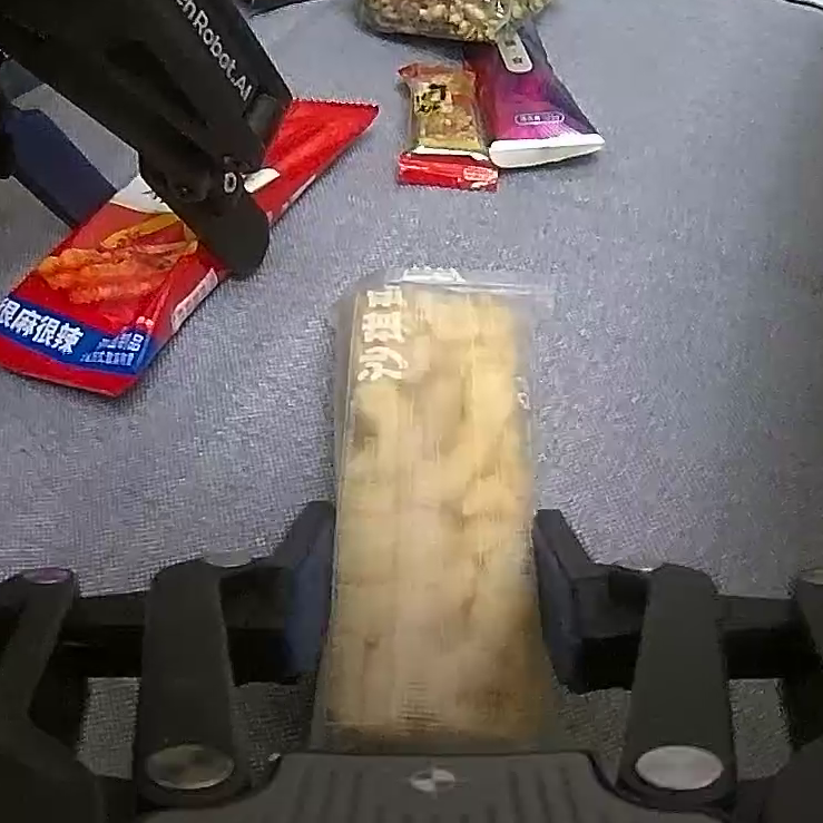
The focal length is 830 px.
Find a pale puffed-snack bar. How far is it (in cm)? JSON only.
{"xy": [437, 477], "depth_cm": 14.0}
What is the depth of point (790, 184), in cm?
27.7
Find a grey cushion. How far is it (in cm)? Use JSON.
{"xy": [668, 299], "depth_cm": 23.8}
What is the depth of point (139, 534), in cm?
17.9
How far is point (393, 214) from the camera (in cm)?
26.0
